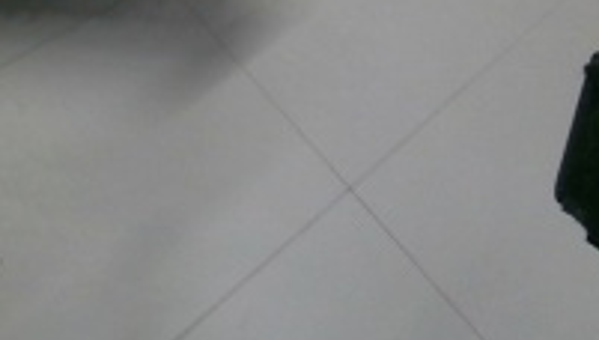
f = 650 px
> Does point (484, 34) or point (186, 255) sit farther from the camera? Answer in JSON.
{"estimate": "point (484, 34)"}
> how far away is point (582, 314) from the camera in this shot
(in centimetres) Answer in JSON.
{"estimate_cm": 21.9}
> Say whether point (242, 240) sits closer to the lens than point (478, 222) does. Answer in JSON.
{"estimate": true}
> Compared with point (31, 260), is point (210, 114) closer to the camera? Answer in JSON.
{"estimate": false}
> Point (186, 255) and point (31, 260): distance? (in centimetres) Answer in JSON.
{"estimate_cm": 4.2}
> Using depth, how far is point (242, 240) from point (478, 222)? (in centimetres) Answer in JSON.
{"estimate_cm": 7.9}
